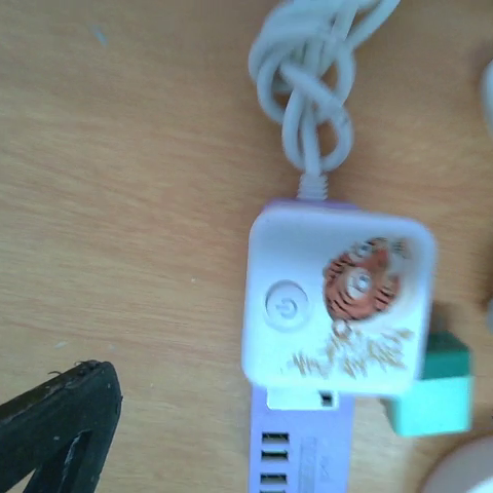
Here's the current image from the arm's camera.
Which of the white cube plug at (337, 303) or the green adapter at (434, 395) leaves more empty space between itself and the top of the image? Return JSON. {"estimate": "the green adapter"}
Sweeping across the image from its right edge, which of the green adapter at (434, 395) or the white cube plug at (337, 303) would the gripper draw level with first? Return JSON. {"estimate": "the green adapter"}
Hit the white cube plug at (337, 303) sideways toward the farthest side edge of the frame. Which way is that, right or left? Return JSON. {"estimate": "left"}
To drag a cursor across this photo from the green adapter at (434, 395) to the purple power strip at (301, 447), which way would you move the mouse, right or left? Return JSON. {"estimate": "left"}
